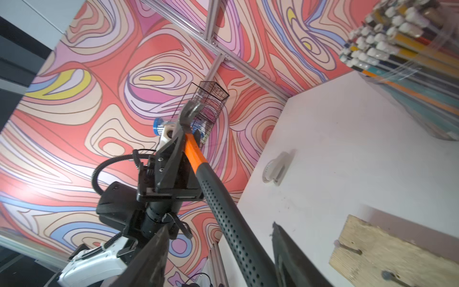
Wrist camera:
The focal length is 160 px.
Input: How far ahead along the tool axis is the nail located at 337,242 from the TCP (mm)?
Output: 99
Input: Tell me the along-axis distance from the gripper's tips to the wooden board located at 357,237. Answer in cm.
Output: 9.1
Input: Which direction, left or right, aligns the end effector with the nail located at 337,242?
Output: right
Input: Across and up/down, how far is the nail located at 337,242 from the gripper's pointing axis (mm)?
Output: 179 right / 153 down
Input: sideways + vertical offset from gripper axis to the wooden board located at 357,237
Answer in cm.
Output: 19.7 right / 13.1 down
